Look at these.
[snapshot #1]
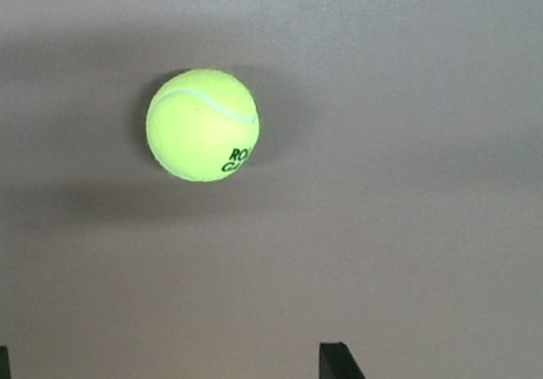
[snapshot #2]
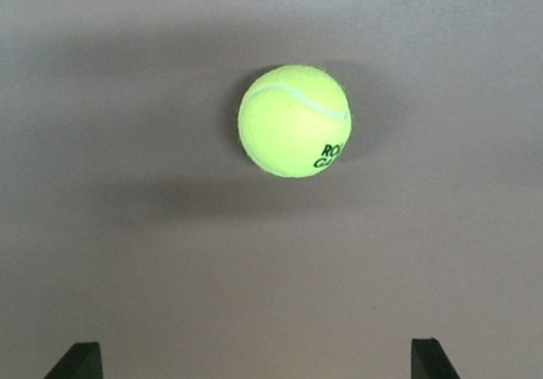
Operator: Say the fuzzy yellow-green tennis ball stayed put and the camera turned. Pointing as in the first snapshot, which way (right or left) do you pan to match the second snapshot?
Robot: left
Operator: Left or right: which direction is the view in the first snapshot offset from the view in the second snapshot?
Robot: right
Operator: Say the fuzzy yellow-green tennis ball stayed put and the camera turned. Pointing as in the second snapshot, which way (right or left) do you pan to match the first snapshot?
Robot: right
